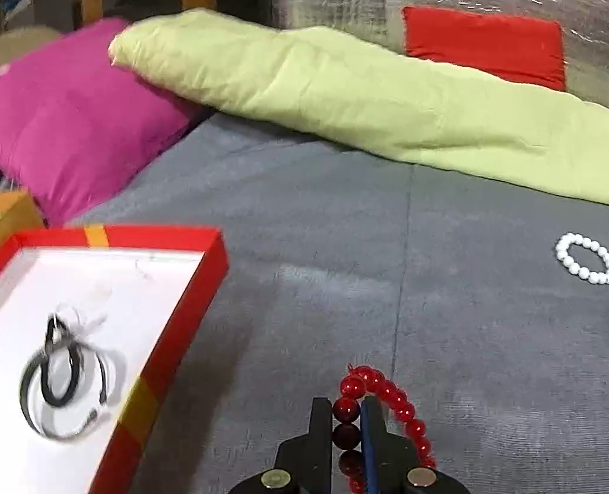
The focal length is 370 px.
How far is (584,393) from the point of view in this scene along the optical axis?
147mm

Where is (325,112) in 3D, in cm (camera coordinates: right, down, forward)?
(2.0, -14.9, 38.0)

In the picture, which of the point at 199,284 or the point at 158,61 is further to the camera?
the point at 158,61

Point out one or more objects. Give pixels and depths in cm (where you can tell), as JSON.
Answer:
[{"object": "red box", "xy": [175, 359], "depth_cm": 18.0}, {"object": "red bead bracelet", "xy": [389, 412]}]

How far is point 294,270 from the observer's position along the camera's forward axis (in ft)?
0.81

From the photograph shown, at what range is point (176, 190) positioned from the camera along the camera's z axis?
358mm

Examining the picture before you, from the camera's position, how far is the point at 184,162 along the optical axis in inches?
16.15

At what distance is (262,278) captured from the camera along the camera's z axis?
0.796 feet

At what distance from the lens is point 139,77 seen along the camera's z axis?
0.42m

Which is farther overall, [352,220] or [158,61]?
[158,61]

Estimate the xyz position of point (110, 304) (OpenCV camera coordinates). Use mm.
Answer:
(-136, 34, 225)

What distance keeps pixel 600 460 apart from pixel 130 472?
234 mm

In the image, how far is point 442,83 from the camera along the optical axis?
37.5 centimetres

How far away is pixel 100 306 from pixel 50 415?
8.6 cm

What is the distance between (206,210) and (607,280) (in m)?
0.35

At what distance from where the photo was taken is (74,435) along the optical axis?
0.481 ft

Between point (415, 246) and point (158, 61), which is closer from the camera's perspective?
point (415, 246)

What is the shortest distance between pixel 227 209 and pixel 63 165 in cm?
21.8
